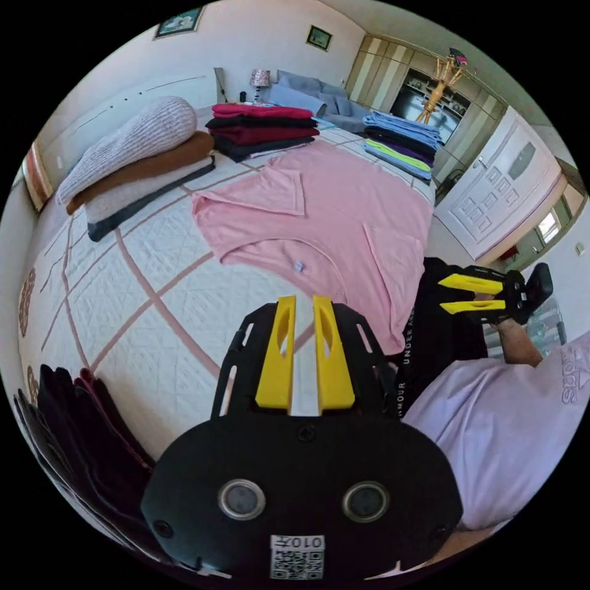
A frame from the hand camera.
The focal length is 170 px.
Along the viewing direction, how far away is pixel [359, 171]?

Roughly 20.8 inches.

distance camera pixel [312, 403]

Roughly 8.1 inches.

Which is farther from the spot the photo was taken from, pixel [346, 371] or pixel [313, 278]?

Pixel [313, 278].

how far away is pixel [390, 294] from the camera in this shot

Roughly 11.8 inches.

Not the pixel distance, the real one: how far is pixel [240, 149] from pixel [195, 268]?

Roughly 17.1 inches.

Estimate the camera's range to pixel [240, 149].

Roughly 16.3 inches.

distance from camera to pixel [195, 268]?

Roughly 10.4 inches.

Compute the norm of the vector from pixel [346, 371] to pixel [312, 403].

Roughly 6.9 inches.

